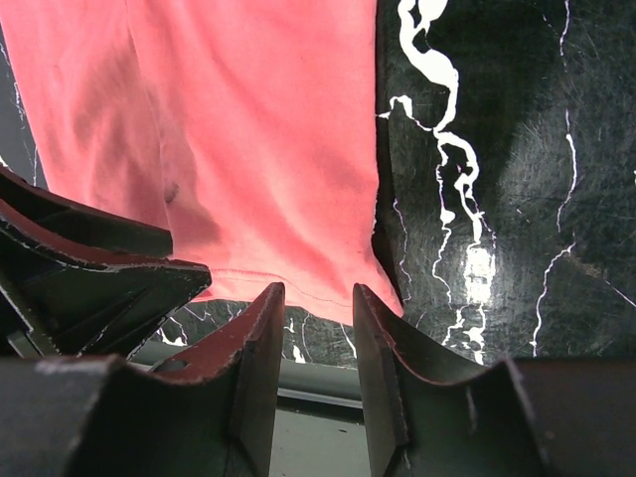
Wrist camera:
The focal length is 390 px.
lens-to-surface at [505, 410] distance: 3.5 centimeters
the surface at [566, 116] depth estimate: 16.7 centimeters
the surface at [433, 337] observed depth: 22.4 centimeters
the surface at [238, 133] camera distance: 21.0 centimeters
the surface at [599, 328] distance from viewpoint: 19.1 centimeters
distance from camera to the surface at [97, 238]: 19.8 centimeters
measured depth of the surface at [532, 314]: 20.0 centimeters
